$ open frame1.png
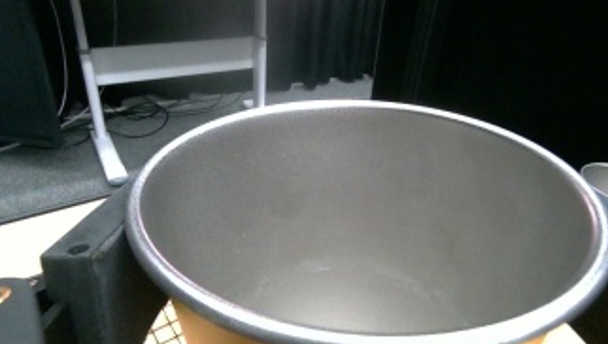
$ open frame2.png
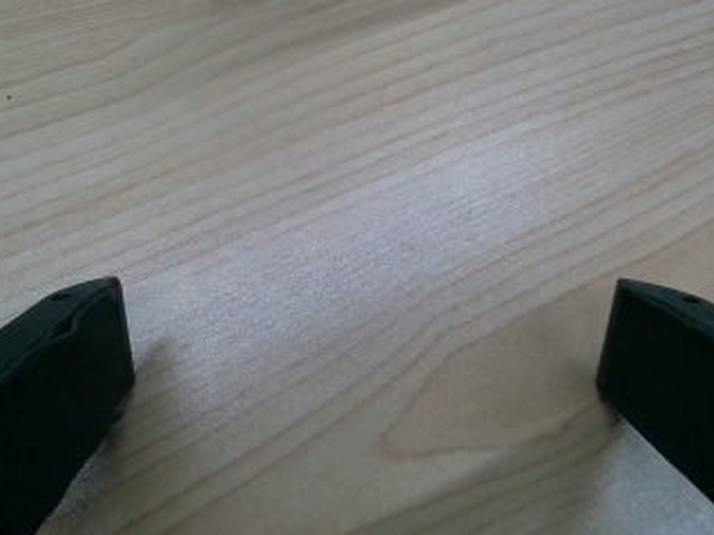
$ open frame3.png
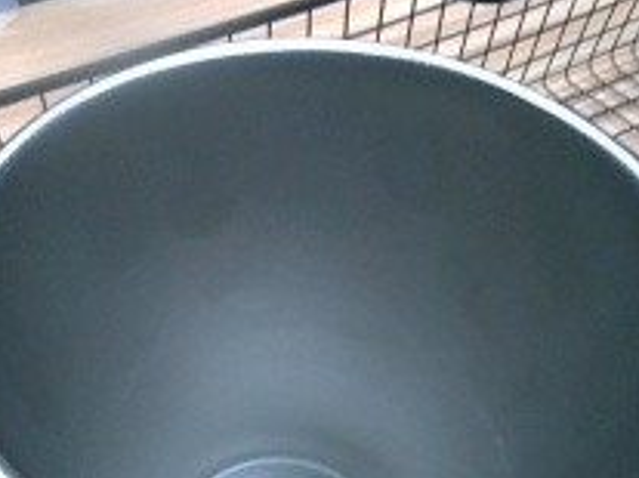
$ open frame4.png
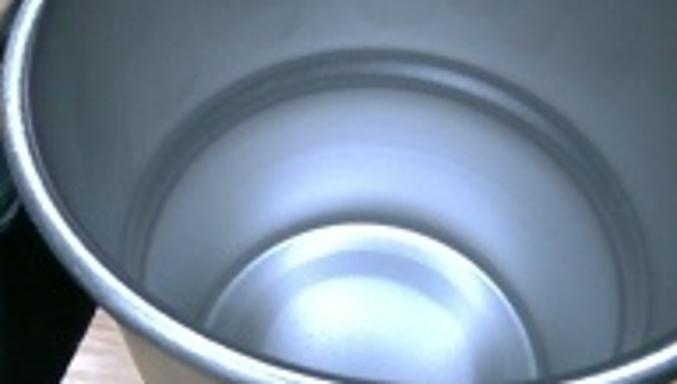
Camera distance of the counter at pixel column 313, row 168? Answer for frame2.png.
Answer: 0.12 metres
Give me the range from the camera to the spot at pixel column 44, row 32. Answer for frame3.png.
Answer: 0.30 metres
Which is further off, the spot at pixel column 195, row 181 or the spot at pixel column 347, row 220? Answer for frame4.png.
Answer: The spot at pixel column 347, row 220
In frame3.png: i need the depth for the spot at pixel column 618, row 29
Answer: 0.33 metres
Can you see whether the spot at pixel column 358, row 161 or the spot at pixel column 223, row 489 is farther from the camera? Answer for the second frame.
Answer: The spot at pixel column 358, row 161
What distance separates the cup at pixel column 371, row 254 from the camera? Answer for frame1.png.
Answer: 0.13 metres
